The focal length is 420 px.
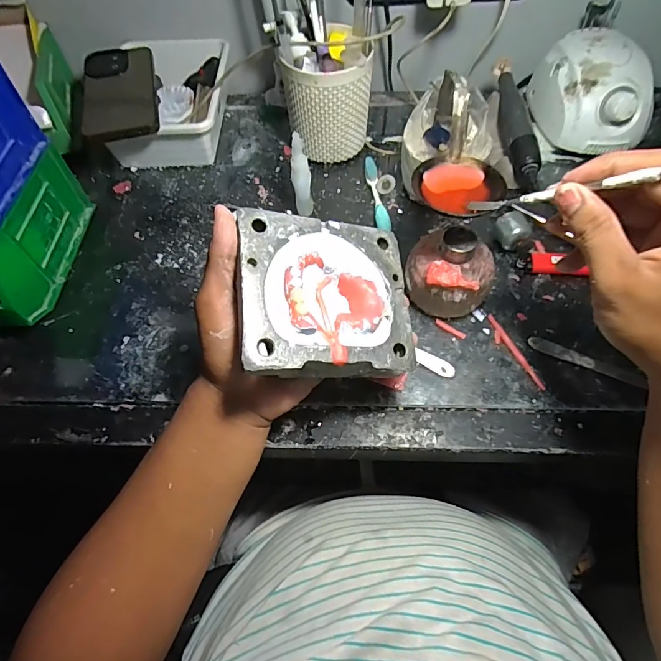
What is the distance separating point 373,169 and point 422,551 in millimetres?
385

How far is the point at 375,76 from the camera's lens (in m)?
0.585

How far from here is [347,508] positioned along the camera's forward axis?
38.2 centimetres

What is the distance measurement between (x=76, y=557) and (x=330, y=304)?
0.824 feet

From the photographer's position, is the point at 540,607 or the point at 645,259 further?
the point at 540,607

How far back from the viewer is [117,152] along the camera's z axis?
0.482 meters

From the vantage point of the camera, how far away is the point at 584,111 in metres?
0.460

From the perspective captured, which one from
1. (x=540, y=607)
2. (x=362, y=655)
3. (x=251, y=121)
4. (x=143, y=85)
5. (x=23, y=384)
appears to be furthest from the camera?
(x=251, y=121)

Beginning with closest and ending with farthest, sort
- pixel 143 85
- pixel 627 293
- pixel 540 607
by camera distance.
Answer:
pixel 627 293
pixel 540 607
pixel 143 85

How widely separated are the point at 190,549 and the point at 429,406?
0.212 meters

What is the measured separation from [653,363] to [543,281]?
0.188 metres

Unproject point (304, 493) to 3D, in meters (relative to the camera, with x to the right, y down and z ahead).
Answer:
(-0.027, 0.167, 0.434)

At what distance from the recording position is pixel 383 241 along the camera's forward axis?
0.338 m

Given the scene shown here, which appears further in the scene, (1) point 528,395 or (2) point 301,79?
(2) point 301,79

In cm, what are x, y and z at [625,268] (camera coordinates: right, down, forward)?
(15.7, -3.3, 22.6)

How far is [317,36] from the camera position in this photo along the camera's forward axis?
0.418 metres

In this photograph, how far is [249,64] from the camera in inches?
22.42

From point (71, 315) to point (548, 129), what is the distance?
0.559 metres

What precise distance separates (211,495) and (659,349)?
0.955 ft

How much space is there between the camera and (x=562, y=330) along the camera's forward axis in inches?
15.05

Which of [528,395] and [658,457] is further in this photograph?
[528,395]

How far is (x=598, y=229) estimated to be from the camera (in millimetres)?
240

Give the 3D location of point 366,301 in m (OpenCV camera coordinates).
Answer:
(0.026, -0.021, 0.308)
